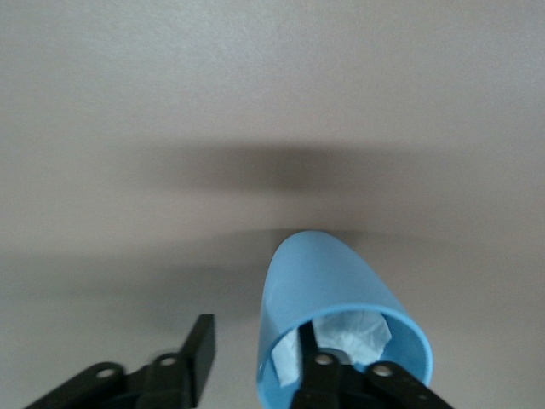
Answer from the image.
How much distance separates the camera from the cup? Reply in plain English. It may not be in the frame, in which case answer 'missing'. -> Roughly 154 mm.
